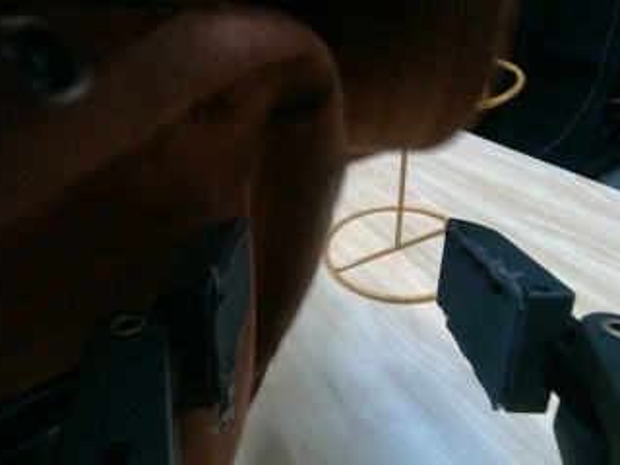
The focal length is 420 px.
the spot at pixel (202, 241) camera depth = 0.09 metres
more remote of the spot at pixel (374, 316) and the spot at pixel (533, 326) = the spot at pixel (374, 316)
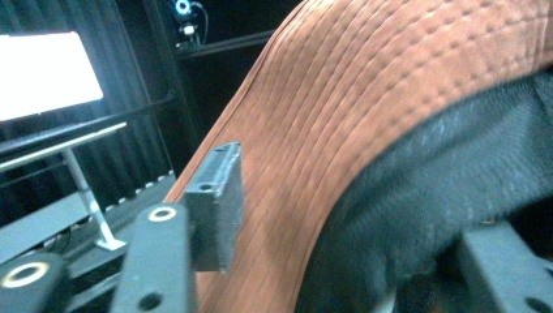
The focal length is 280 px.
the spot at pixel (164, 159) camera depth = 2.54 metres
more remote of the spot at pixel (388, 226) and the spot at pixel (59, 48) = the spot at pixel (59, 48)
